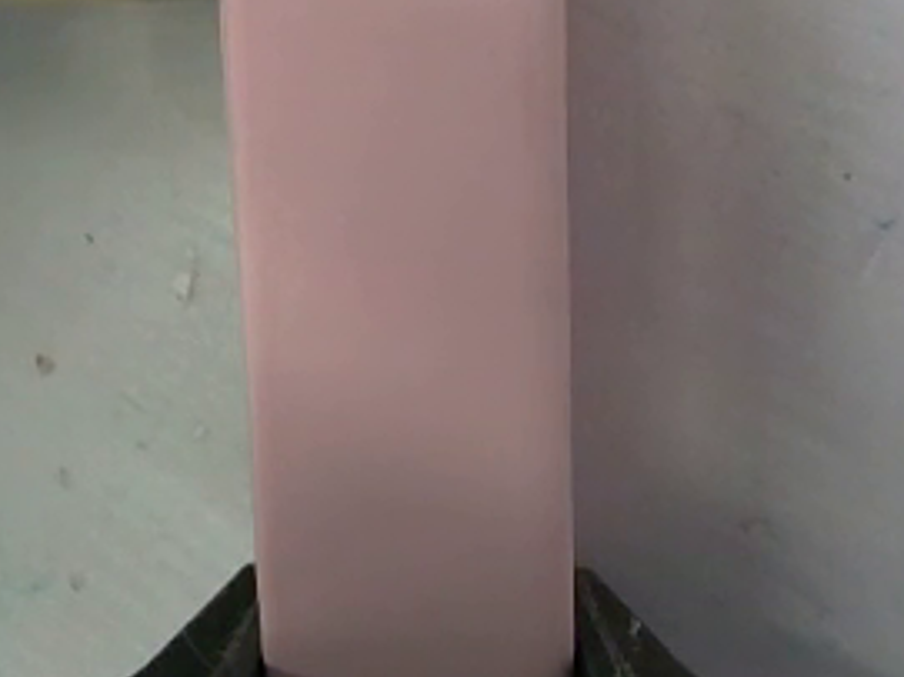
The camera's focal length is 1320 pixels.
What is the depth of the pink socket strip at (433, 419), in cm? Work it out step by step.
Real span ≈ 2.5 cm
Edge pixels: (253, 422), (564, 417)
Apparent span = sqrt((564 - 253)^2 + (422 - 417)^2) = 311 px
Distance = focal length * real span / apparent span = 1320 * 2.5 / 311 = 10.6 cm
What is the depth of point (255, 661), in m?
0.113
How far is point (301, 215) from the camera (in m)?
0.104
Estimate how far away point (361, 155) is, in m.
0.103
